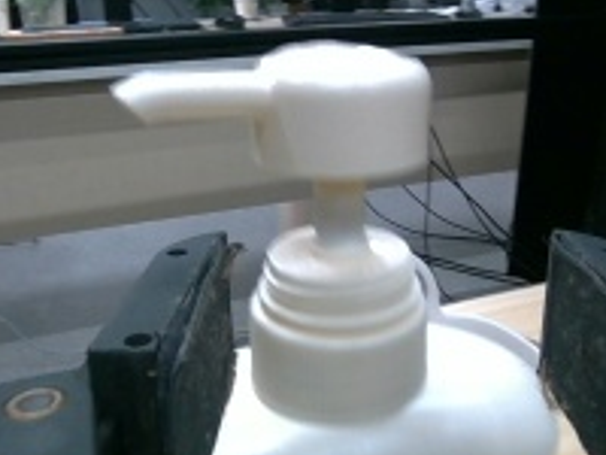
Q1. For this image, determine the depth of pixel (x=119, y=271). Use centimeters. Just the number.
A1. 205.5

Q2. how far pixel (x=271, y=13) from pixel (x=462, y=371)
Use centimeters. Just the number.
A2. 181.0

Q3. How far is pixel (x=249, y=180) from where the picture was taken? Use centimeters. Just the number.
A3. 163.7

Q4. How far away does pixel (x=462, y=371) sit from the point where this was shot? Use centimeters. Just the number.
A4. 13.9

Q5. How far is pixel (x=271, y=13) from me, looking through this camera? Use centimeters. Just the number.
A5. 183.5

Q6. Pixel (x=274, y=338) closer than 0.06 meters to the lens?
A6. no

